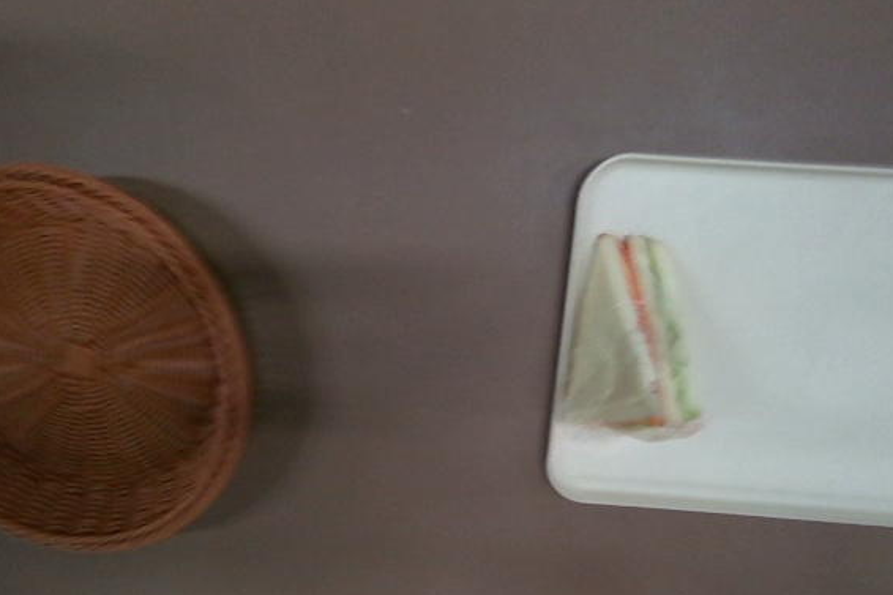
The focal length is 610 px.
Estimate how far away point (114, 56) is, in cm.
43.8
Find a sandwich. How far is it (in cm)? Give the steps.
Location: (631, 340)
Opposite edges: (627, 431), (657, 241)
Size in pixels = √((657 − 627)² + (431 − 241)²) = 192 px
Physical size ≈ 14.1 cm
Depth = focal length × physical size / size in pixels = 610 × 14.1 / 192 = 44.8 cm
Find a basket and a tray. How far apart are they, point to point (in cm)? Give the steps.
Basket: pixel (68, 354), depth ≈ 48.3 cm
Tray: pixel (802, 458), depth ≈ 48.1 cm
Gap in the image plane ≈ 58.7 cm
Depth gap = 48.3 − 48.1 = 0.2 cm
Total distance = √(gap in the image plane² + depth gap²) = √(58.7² + 0.2²) = 58.7 cm
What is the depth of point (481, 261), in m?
0.46
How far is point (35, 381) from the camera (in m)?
0.49
